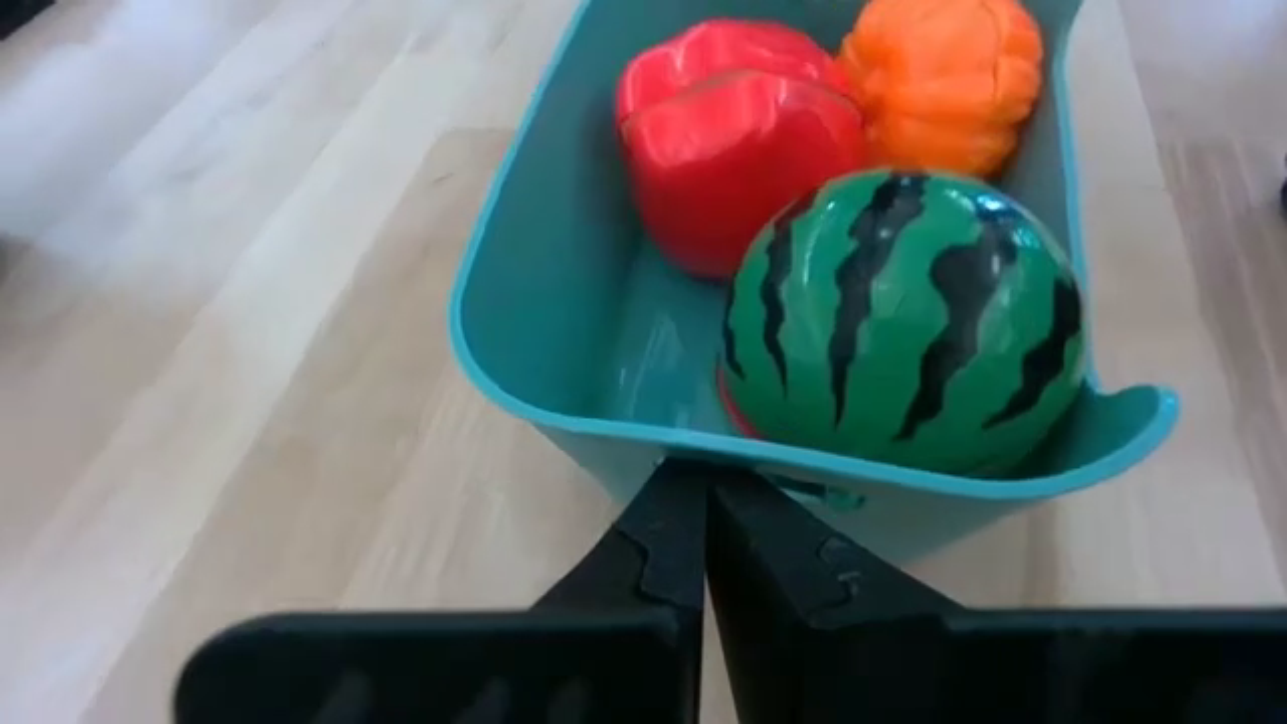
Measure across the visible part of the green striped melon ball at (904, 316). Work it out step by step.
Physical size ≈ 5.6 cm
Opposite edges: (732, 286), (1083, 348)
Apparent size = √((1083 - 732)² + (348 - 286)²) = 356 px
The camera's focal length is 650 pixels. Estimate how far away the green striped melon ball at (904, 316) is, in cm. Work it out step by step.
Depth = focal length × physical size / apparent size = 650 × 5.6 / 356 = 10.2 cm
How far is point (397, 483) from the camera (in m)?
0.17
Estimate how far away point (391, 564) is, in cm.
15.5
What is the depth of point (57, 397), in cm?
20.3
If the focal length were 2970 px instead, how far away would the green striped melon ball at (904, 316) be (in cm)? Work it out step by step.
Depth = focal length × physical size / apparent size = 2970 × 5.6 / 356 = 46.7 cm
